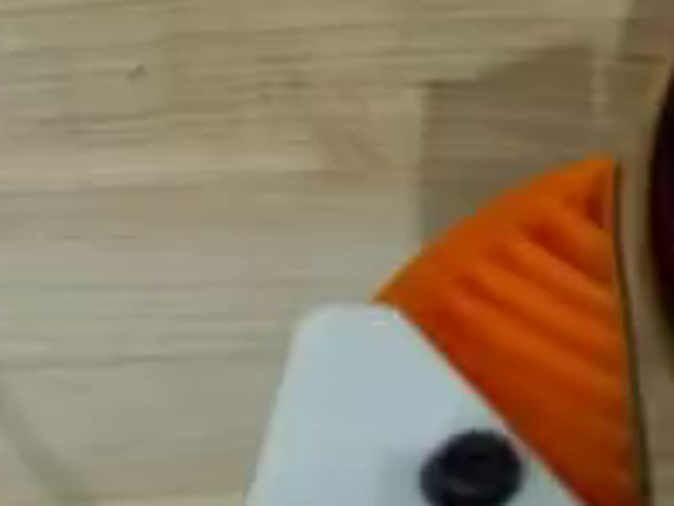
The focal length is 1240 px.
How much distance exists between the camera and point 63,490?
1.147 ft

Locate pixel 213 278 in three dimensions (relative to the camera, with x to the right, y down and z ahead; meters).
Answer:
(-0.030, 0.006, 0.334)

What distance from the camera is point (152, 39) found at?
327 mm

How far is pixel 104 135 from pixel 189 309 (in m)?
0.048

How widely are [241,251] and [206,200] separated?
0.015m

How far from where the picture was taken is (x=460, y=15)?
1.022ft

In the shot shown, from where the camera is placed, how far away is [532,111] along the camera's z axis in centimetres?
31.2

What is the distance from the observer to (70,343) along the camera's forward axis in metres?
0.343

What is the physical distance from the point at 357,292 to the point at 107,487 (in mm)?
83

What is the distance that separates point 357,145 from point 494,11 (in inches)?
1.90

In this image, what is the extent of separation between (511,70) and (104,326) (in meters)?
0.123

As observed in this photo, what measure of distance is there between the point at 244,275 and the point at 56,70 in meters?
0.068

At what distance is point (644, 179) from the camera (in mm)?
216

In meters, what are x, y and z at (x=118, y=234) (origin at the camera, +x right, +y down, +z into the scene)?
(-0.053, -0.005, 0.336)

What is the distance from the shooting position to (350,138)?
321 millimetres

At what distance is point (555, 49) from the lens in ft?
1.012

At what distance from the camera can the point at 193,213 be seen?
1.089 feet

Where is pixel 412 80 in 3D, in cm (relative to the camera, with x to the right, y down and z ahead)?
(1.9, -4.3, 31.6)
